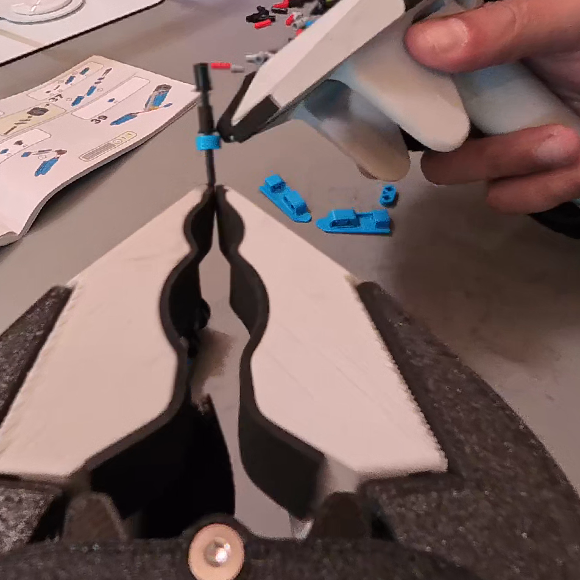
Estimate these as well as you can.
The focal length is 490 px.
> What depth would a depth sensor at the camera report for the tabletop at <462, 298>?
(a) 69.3cm
(b) 25.1cm
(c) 41.7cm
(b) 25.1cm
> i need the depth for the white stand at <42, 5>
(a) 44.0cm
(b) 153.8cm
(c) 82.3cm
(a) 44.0cm
> Is it more than 50cm from the camera to the spot at <406, 200>?
(a) Yes
(b) No
(b) No
> I'd like to know the distance between the spot at <308, 147> and the spot at <205, 481>.
(a) 78.0cm
(b) 11.4cm
(c) 41.0cm
(d) 21.6cm
(d) 21.6cm
